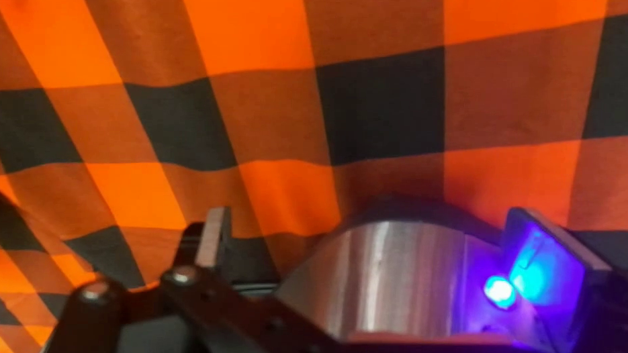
Depth estimate for the blue light seen at <500, 292>, please.
1) 173.0 centimeters 2) 35.8 centimeters 3) 16.3 centimeters 4) 78.7 centimeters
=> 3)
What distance is there between the point at <197, 100> and the blue light seen at <500, 292>?
1) 18.8 centimeters 2) 12.8 centimeters 3) 27.6 centimeters 4) 8.7 centimeters
=> 2)
So how far away from us is the point at <327, 234> in this picture?
1) 21.2 centimeters 2) 9.8 centimeters 3) 14.4 centimeters 4) 31.2 centimeters
=> 1)
The point at <530, 31> vs the point at <213, 54>: is the first one nearer the camera?
1) No 2) Yes
=> 2)
If I'm looking through this camera, how far away is the point at <197, 100>?
1) 35.4 centimeters 2) 19.1 centimeters
=> 2)
